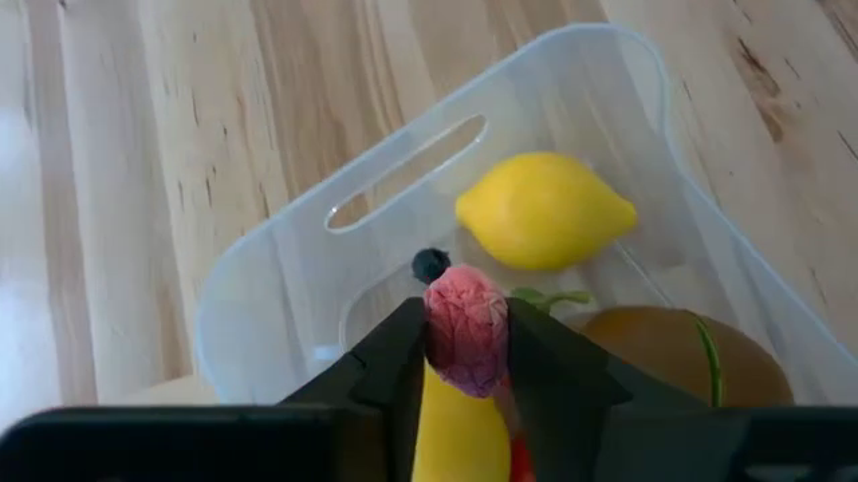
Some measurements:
**Roughly where is the lemon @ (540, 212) relative to the camera, in cm? Use x forward, y right, z up for the axes and give x, y, z.**
(14.3, 3.6, 1.1)

